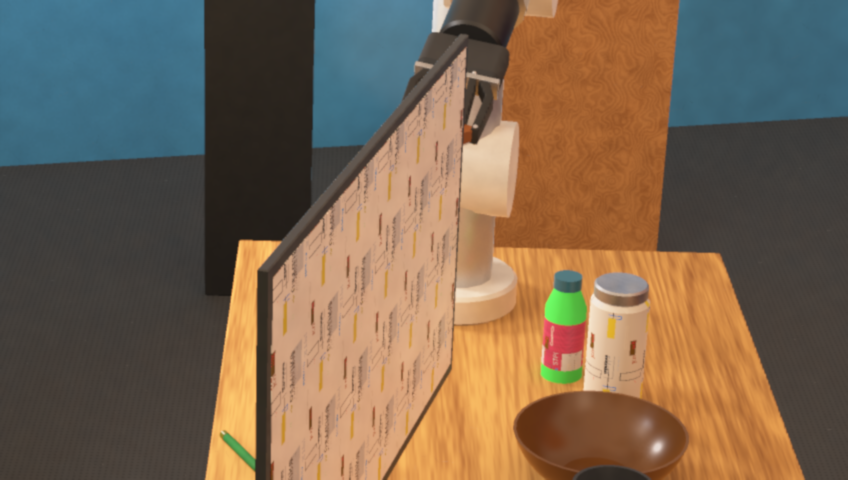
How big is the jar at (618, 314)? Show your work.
Actual span ≈ 12.0 cm
Opposite edges: (612, 391), (622, 273)
Span in pixels = √((622 − 612)² + (391 − 273)²) = 118 px
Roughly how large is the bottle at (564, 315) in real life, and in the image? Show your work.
Actual span ≈ 12.3 cm
Opposite edges: (560, 383), (568, 270)
Span in pixels = √((568 − 560)² + (383 − 270)²) = 113 px
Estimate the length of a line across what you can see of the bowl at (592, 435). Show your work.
Actual span ≈ 16.8 cm
Opposite edges: (515, 435), (688, 435)
Span in pixels = 688 − 515 = 173 px
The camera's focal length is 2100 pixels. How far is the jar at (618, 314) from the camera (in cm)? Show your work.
Distance from the camera = focal length × actual span / span in pixels = 2100 × 12.0 / 118 = 213.6 cm
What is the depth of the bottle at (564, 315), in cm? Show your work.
Distance from the camera = focal length × actual span / span in pixels = 2100 × 12.3 / 113 = 228.6 cm
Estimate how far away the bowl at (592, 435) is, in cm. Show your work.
Distance from the camera = focal length × actual span / span in pixels = 2100 × 16.8 / 173 = 203.9 cm
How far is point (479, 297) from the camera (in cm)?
234.6
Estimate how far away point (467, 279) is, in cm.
236.2
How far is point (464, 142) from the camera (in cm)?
205.6
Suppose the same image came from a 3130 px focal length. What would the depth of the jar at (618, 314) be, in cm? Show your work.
Distance from the camera = focal length × actual span / span in pixels = 3130 × 12.0 / 118 = 318.3 cm
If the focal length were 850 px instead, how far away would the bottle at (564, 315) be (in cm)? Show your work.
Distance from the camera = focal length × actual span / span in pixels = 850 × 12.3 / 113 = 92.5 cm
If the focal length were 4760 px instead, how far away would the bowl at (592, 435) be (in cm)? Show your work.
Distance from the camera = focal length × actual span / span in pixels = 4760 × 16.8 / 173 = 462.2 cm
